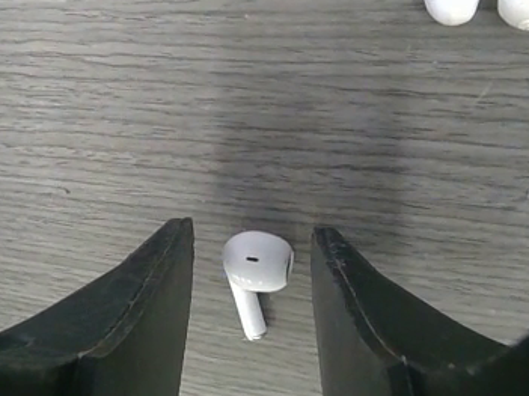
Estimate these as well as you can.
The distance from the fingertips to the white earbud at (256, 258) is 0.4 cm.
